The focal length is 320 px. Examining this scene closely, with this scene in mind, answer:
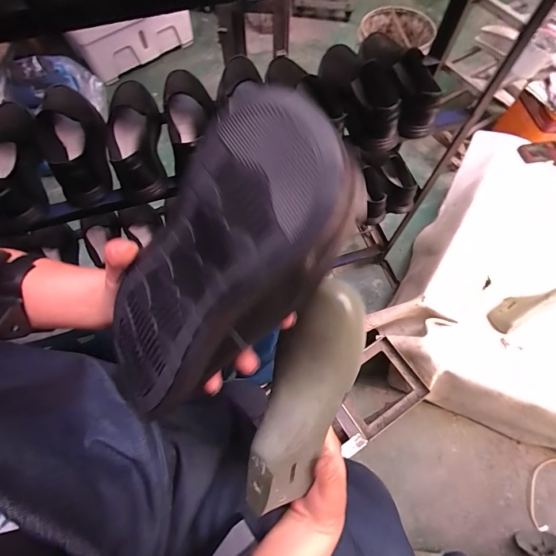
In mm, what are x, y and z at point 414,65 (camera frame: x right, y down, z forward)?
(263, -411, 628)

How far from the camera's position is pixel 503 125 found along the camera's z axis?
4.482ft

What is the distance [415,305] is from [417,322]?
0.068 metres

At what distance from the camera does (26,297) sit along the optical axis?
330 millimetres

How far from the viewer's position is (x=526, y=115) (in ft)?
4.193

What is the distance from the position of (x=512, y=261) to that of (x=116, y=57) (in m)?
1.894

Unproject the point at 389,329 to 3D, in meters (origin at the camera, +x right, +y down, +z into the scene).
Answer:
(0.354, 0.164, 1.032)

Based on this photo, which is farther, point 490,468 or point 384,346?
point 490,468

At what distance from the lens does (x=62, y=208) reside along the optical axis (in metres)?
0.578

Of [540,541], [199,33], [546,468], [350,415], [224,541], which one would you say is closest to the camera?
[224,541]

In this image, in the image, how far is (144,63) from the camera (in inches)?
67.14

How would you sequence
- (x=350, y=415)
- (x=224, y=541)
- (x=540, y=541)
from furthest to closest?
1. (x=540, y=541)
2. (x=350, y=415)
3. (x=224, y=541)

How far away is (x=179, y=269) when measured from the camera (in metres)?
0.211

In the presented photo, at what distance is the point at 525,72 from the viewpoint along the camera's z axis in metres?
1.074

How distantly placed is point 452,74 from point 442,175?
38.6 cm

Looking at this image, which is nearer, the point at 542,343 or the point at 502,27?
the point at 542,343

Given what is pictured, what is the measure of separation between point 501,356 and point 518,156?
0.682 meters

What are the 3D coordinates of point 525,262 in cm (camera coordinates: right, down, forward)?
(78.8, -5.0, 103.6)

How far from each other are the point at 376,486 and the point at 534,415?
617 mm

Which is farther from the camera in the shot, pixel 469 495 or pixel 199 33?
pixel 199 33

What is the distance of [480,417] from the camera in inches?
39.37

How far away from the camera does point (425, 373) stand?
0.869 m

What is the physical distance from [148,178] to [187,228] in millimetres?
412
